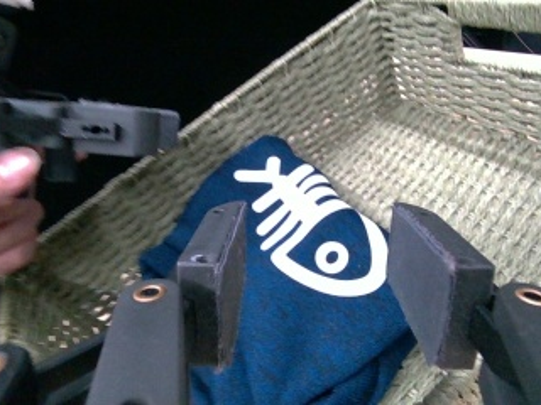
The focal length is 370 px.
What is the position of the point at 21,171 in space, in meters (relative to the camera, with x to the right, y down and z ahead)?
(-0.120, -0.015, 0.179)

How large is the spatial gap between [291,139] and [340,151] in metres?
0.062

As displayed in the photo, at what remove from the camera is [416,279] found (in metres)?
0.084

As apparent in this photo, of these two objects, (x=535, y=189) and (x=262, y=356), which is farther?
(x=535, y=189)

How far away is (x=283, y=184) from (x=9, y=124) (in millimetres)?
182

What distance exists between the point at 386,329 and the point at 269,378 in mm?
70

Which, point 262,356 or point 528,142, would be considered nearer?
point 262,356

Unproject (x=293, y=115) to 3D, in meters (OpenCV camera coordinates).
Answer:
(0.021, -0.080, 0.340)

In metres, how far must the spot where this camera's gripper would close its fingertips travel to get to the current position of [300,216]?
0.150

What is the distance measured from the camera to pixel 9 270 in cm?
22.5

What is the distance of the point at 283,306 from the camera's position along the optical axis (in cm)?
22.6

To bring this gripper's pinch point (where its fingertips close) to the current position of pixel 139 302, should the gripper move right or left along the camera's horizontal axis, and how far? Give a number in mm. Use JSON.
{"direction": "left", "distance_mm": 35}

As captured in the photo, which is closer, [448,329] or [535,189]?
[448,329]

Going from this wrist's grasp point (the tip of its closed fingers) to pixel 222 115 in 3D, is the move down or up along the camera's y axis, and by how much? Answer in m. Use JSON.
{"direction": "up", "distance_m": 0.079}

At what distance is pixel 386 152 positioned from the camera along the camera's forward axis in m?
0.355

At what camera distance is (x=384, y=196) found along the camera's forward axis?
31.8 centimetres

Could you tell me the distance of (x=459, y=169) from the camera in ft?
0.996

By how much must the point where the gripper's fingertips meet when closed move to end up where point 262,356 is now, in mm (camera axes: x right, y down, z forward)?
(-17, 83, 99)

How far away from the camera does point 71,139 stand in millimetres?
181

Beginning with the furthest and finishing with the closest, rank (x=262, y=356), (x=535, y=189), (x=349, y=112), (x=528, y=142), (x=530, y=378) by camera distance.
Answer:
(x=349, y=112) → (x=528, y=142) → (x=535, y=189) → (x=262, y=356) → (x=530, y=378)

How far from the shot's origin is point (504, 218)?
0.257 m

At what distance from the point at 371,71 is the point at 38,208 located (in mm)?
309

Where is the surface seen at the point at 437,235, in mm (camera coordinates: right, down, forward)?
(37, 7, 80)

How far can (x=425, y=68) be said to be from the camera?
1.102 feet

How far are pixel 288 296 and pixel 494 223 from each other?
0.159m

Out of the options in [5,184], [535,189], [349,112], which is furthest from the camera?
[349,112]

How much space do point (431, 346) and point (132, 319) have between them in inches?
2.37
